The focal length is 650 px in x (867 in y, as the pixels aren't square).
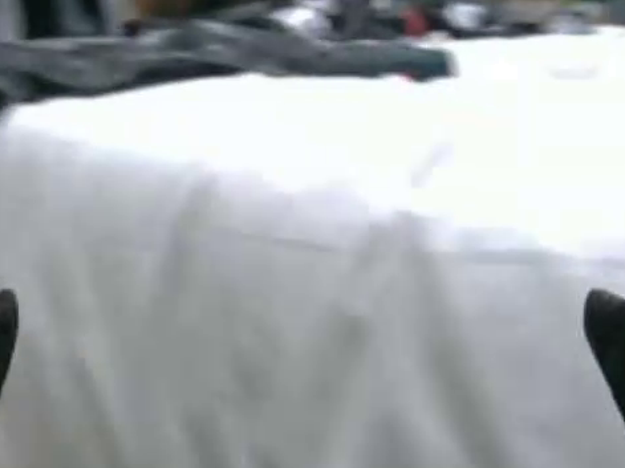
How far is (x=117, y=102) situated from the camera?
460 millimetres

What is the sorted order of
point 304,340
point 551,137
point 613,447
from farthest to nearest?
1. point 551,137
2. point 304,340
3. point 613,447

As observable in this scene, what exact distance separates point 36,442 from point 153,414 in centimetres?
12.0

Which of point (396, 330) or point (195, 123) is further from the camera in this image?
point (195, 123)

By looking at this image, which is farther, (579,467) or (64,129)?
(64,129)

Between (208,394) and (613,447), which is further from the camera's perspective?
(208,394)

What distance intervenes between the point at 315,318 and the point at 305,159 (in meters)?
0.068

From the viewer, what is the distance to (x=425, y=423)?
278mm

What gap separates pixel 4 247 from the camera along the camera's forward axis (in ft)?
1.447

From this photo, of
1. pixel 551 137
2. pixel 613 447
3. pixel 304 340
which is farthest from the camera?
pixel 551 137

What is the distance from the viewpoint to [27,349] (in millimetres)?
419

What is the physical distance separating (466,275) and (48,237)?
10.72 inches

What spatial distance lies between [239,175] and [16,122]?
0.720 ft

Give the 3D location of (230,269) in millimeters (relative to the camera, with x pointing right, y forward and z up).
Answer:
(-43, 337, -14)

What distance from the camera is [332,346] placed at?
0.304m

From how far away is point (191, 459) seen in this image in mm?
344

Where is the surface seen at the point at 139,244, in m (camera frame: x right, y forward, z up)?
(-0.100, 0.370, -0.005)

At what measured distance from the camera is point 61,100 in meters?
0.476

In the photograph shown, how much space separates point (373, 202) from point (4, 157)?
29.4 cm

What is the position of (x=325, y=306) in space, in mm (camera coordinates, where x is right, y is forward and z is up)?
(6, 308, -26)

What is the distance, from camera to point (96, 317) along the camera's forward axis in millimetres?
383

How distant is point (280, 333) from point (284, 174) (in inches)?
2.50

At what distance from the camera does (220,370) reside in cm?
33.5
